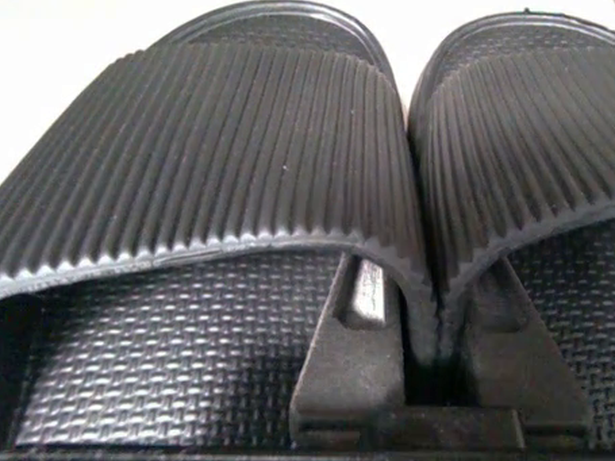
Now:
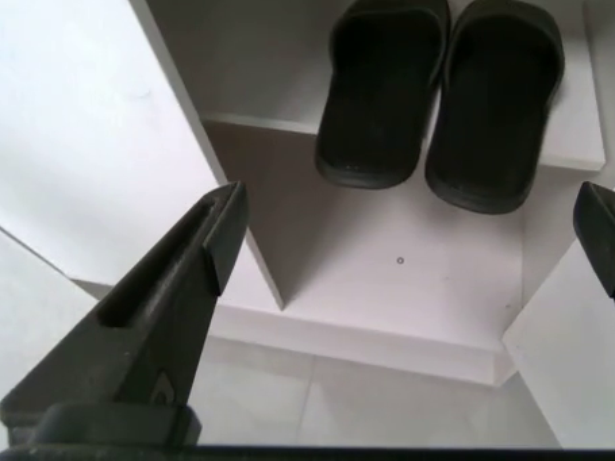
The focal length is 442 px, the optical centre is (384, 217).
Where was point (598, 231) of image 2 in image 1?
on the gripper
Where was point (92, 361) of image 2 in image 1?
on the gripper
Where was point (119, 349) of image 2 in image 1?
on the gripper
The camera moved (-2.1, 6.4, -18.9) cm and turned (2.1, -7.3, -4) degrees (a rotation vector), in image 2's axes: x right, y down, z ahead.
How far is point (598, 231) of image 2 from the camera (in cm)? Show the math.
Match in image 1: it moves with the camera, so can't triangulate
Estimated depth ~ 11.2 cm
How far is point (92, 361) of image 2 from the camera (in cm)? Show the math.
Match in image 1: it moves with the camera, so can't triangulate
Estimated depth ~ 6.7 cm
